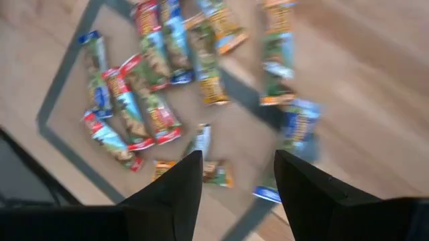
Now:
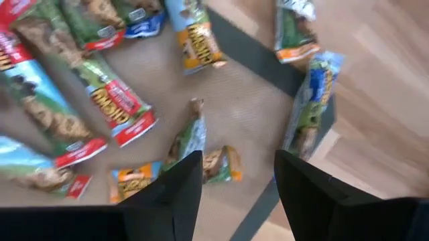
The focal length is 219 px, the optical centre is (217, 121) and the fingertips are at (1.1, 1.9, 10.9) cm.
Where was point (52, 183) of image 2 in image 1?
[123, 159]
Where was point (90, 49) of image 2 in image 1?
[153, 89]
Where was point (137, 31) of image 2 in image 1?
[177, 80]
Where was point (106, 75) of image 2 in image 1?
[158, 103]
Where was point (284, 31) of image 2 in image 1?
[269, 84]
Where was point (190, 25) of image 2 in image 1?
[204, 78]
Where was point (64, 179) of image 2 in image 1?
[129, 157]
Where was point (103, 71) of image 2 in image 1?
[158, 101]
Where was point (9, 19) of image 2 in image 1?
[125, 72]
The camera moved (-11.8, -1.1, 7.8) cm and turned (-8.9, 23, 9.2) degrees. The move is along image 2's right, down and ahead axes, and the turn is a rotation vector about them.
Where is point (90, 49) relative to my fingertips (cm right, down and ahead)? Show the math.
Same point in image 1: (153, 89)
Lens distortion: small
Without the rotation = (153, 89) rotated by (8.9, -23, -9.2) degrees = (23, 62)
Disparity in x = 23 - 90 = -67 px
Pixels from centre = 23 - 217 = -194 px
Depth = (focal length * move right - pixels from centre * move ahead) / disparity = (219 * (-11.8) - (-194) * 7.8) / (-67) = (-2584.2 - (-1513.2)) / (-67) = -1071 / (-67) = 16.0 cm
Right of the camera = (x - centre x) * depth / focal length = (90 - 217) * 16.0 / 219 = -9.3 cm
Down from the camera = (y - centre y) * depth / focal length = (49 - 121) * 16.0 / 219 = -5.3 cm
Offset = (right, down, depth) - fingertips = (-9.3, -5.3, 16.0) - (1.1, 1.9, 10.9) = (-10.4, -7.2, 5.1) cm
Would closing now pinch that exact spot? no
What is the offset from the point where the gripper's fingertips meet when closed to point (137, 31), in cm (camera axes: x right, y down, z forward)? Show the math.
Same point in image 1: (177, 80)
Lens distortion: small
Without the rotation = (177, 80) rotated by (8.9, -23, -9.2) degrees = (57, 48)
Disparity in x = 57 - 137 = -80 px
Pixels from centre = 57 - 217 = -160 px
Depth = (focal length * move right - pixels from centre * move ahead) / disparity = (219 * (-11.8) - (-160) * 7.8) / (-80) = (-2584.2 - (-1248)) / (-80) = -1336.2 / (-80) = 16.7 cm
Right of the camera = (x - centre x) * depth / focal length = (137 - 217) * 16.7 / 219 = -6.1 cm
Down from the camera = (y - centre y) * depth / focal length = (31 - 121) * 16.7 / 219 = -6.9 cm
Offset = (right, down, depth) - fingertips = (-6.1, -6.9, 16.7) - (1.1, 1.9, 10.9) = (-7.2, -8.8, 5.8) cm
Would closing now pinch that exact spot? no
